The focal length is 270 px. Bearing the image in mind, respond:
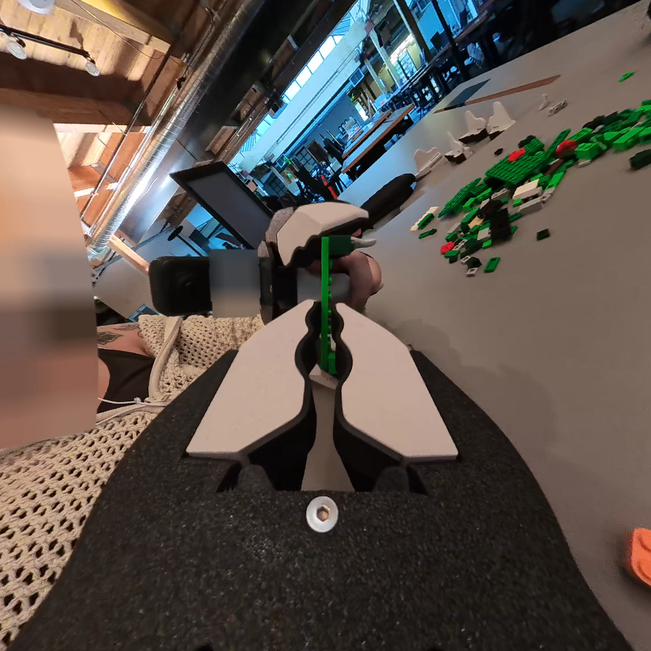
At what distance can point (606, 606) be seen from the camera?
0.304 ft

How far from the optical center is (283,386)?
80mm

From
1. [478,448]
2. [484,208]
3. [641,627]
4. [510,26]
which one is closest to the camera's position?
[478,448]

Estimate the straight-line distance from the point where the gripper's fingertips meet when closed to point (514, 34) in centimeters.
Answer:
472.1

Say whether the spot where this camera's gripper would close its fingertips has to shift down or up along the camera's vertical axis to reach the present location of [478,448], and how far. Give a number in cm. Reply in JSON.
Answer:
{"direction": "down", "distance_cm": 3.9}

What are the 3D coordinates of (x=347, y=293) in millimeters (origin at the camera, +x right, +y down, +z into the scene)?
(18, -27, 227)

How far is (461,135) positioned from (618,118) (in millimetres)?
555

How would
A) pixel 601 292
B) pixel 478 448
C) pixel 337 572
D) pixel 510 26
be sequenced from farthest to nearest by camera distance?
pixel 510 26 → pixel 601 292 → pixel 478 448 → pixel 337 572

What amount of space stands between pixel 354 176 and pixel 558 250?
154.21 inches

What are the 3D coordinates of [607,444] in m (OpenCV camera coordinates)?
(0.123, 0.052, 0.119)

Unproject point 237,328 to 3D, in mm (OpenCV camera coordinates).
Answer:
(-135, 4, 420)

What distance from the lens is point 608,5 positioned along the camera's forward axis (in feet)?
8.228

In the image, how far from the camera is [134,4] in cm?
315.4

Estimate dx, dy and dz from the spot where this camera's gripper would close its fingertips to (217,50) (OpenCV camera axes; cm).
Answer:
(-146.8, -372.0, 355.8)

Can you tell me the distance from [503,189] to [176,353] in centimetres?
43.6

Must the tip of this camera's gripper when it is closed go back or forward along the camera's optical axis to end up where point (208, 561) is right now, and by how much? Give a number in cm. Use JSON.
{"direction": "back", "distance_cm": 10.0}

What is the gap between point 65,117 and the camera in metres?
3.229

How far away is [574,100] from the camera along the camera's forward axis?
1.130ft

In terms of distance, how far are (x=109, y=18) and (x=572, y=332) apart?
4505mm

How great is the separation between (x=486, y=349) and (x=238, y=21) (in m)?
5.294

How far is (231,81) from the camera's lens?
13.752 ft

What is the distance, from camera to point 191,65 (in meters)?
3.886

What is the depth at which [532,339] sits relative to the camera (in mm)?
174

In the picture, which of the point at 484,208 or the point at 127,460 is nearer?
the point at 127,460

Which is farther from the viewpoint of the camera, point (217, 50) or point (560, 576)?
point (217, 50)

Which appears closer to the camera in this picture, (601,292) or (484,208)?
(601,292)

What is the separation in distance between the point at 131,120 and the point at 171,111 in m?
0.639
